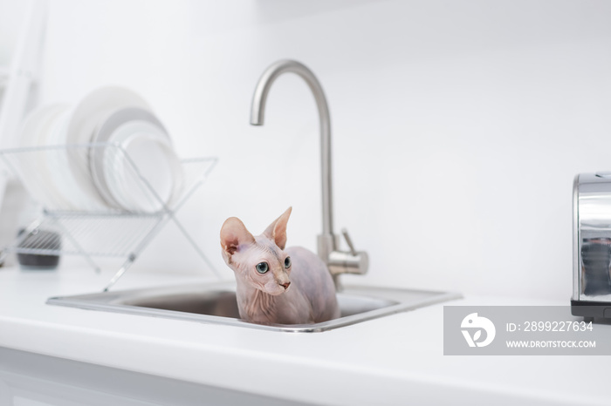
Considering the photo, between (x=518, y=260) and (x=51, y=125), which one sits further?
(x=51, y=125)

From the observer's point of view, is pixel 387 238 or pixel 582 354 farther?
pixel 387 238

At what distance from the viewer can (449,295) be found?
1100mm

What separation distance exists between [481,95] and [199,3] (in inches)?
33.0

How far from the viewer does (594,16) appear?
106cm

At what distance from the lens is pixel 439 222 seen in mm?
1227

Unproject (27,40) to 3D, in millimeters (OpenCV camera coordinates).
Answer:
(-915, -536, 1957)

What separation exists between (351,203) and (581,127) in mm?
494

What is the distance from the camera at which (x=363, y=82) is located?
52.2 inches

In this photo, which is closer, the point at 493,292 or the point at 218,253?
the point at 493,292

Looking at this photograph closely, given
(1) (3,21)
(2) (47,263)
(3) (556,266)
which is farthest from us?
(1) (3,21)

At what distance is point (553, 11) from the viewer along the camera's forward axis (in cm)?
110

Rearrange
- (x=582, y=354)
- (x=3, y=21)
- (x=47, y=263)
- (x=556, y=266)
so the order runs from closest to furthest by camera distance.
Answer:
(x=582, y=354) < (x=556, y=266) < (x=47, y=263) < (x=3, y=21)

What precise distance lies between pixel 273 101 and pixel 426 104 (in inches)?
15.7

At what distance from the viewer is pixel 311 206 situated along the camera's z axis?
1.39m

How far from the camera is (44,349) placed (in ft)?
2.70

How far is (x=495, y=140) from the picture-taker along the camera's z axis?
1.16 metres

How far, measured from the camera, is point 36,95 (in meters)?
2.04

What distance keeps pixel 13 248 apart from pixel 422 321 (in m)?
1.21

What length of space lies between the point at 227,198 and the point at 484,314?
819 mm

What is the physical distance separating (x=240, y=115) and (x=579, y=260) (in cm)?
95

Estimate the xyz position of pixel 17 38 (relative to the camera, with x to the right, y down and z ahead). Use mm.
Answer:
(-983, -562, 2031)

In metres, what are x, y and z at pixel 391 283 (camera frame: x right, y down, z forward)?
(0.19, 0.17, 1.29)
